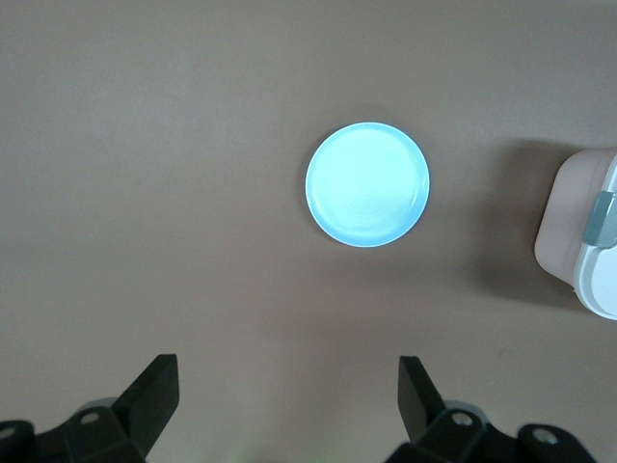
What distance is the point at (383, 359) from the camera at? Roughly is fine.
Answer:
around 633 mm
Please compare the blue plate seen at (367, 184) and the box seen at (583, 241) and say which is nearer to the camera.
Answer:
the box
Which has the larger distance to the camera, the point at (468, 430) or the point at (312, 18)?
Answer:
the point at (312, 18)
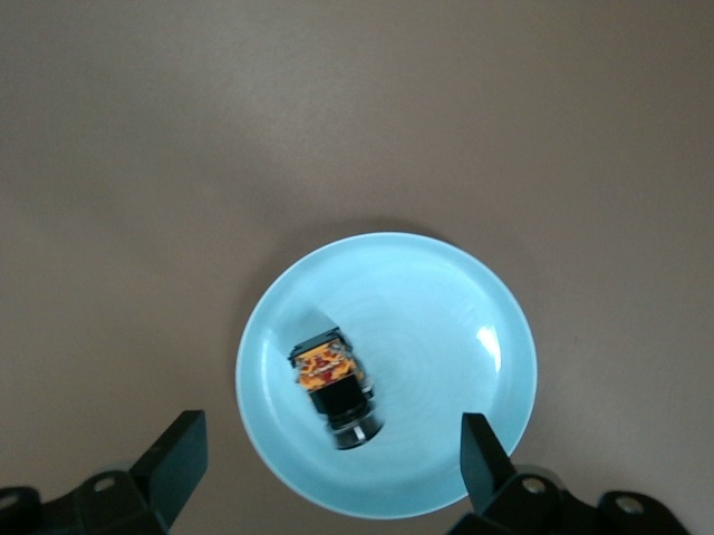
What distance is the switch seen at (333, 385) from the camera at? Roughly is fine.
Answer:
around 253 mm
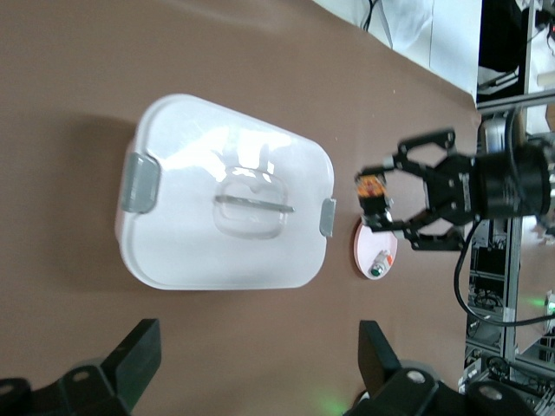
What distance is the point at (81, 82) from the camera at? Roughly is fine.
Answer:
around 461 mm
